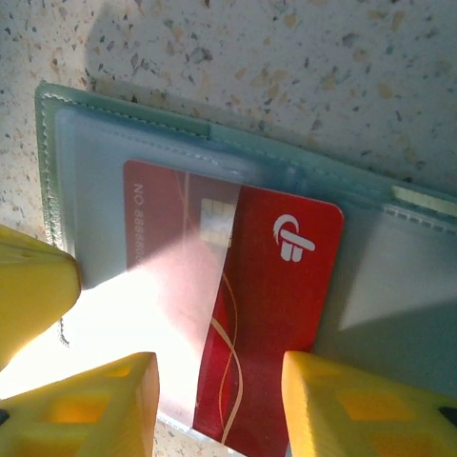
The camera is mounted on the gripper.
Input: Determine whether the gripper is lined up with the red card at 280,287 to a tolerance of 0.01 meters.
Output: Nope
